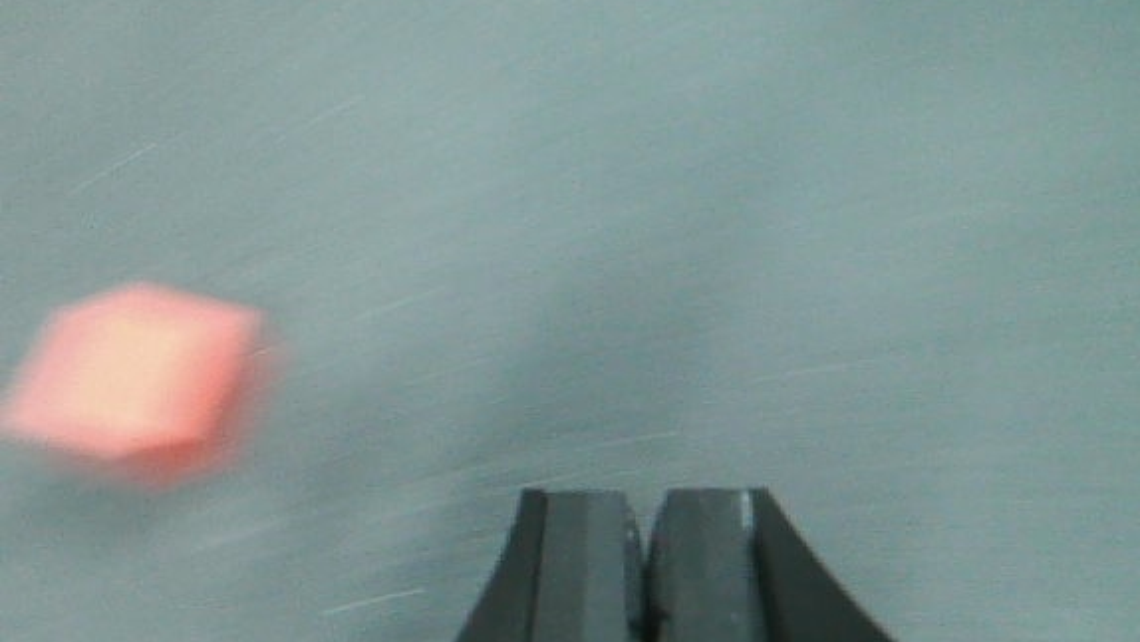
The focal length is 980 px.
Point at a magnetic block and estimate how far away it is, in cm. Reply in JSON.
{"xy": [134, 384], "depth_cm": 26.0}
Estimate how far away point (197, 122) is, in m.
0.34
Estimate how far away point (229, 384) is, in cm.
28.9
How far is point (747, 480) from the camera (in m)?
0.29
